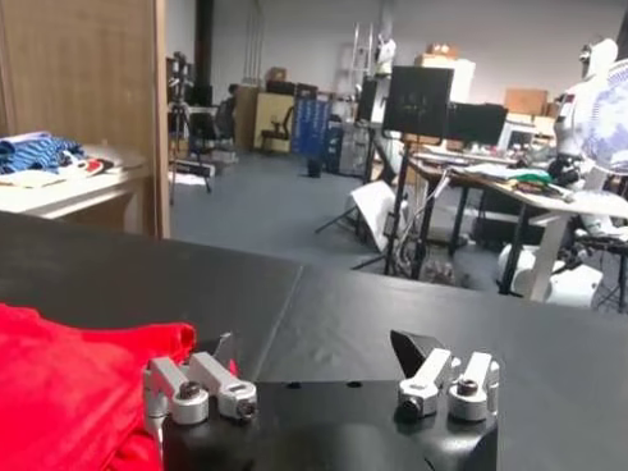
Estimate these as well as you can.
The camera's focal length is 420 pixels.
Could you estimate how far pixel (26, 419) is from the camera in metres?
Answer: About 0.24 metres
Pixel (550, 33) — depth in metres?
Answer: About 6.58 metres
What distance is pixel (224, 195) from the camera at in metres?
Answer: About 4.42 metres
